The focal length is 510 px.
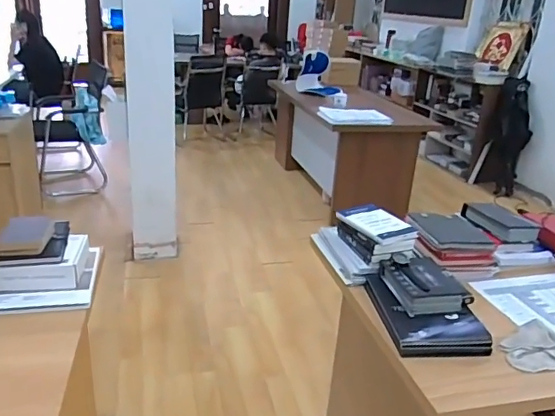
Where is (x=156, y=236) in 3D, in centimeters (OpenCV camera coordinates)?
(-66.0, 15.4, 275.9)

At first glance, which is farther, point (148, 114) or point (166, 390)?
point (148, 114)

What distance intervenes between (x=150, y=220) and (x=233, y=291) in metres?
0.610

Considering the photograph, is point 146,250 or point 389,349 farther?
point 146,250

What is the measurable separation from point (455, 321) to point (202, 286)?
5.227 ft

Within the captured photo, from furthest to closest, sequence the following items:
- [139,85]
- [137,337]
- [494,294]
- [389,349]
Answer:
[139,85] > [137,337] > [494,294] > [389,349]

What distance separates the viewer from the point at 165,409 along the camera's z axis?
72.69 inches

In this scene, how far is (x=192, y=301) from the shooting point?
242.8cm

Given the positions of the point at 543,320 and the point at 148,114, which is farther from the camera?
the point at 148,114

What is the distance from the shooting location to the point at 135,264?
2.753m

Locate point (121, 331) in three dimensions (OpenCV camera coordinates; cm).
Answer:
(-70.0, 55.4, 227.0)

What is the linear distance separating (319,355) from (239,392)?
1.149ft

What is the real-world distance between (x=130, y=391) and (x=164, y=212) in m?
1.047

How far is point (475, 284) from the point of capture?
1.376 meters

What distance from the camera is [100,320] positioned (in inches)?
92.06

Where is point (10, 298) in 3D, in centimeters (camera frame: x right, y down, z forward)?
(-61.9, 20.9, 117.5)

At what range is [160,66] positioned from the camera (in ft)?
8.123

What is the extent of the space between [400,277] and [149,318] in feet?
4.776

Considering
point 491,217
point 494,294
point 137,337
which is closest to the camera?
point 494,294

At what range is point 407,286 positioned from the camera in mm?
1197

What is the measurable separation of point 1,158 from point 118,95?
666mm

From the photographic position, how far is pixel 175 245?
2.786m

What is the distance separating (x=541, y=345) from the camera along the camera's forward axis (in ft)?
3.744
